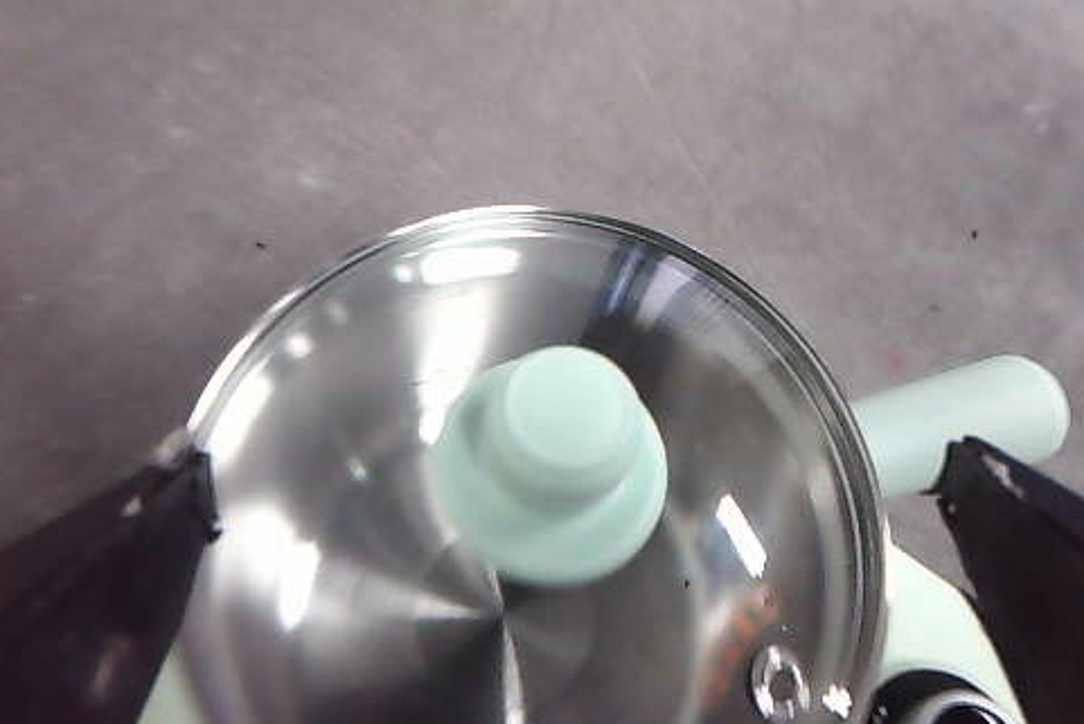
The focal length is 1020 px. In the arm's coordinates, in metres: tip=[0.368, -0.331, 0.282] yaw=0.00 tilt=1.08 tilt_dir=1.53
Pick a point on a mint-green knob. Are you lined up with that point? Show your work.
Mint-green knob: at (546, 458)
Spot straight below the gripper: (544, 721)
Gap right in the image ≈ -0.002 m
Gap up in the image ≈ 0.036 m
Image right, in the arm's axes = (cos(yaw), sin(yaw)) = (cos(0.00), sin(0.00)) = (1.000, 0.000)
Image up, in the arm's axes = (-sin(yaw), cos(yaw)) = (0.000, 1.000)
Move = gap right × image right + gap up × image up = -0.002 × (1.000, 0.000) + 0.036 × (0.000, 1.000) = (-0.002, 0.036) m
New position = tip + move = (0.368, -0.331) + (-0.002, 0.036) = (0.366, -0.295) m
Distance to move = √((-0.002)² + 0.036²) = 0.036 m
Lined up (within 0.02 m)? 0.036 ≥ 0.02, so no
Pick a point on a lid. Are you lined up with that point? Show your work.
Lid: at (406, 420)
Spot straight below the gripper: (544, 721)
Gap right in the image ≈ -0.032 m
Gap up in the image ≈ 0.060 m
Image right, in the arm's axes = (cos(yaw), sin(yaw)) = (cos(0.00), sin(0.00)) = (1.000, 0.000)
Image up, in the arm's axes = (-sin(yaw), cos(yaw)) = (0.000, 1.000)
Move = gap right × image right + gap up × image up = -0.032 × (1.000, 0.000) + 0.060 × (0.000, 1.000) = (-0.032, 0.060) m
New position = tip + move = (0.368, -0.331) + (-0.032, 0.060) = (0.336, -0.271) m
Distance to move = √((-0.032)² + 0.060²) = 0.068 m
Lined up (within 0.02 m)? 0.068 ≥ 0.02, so no
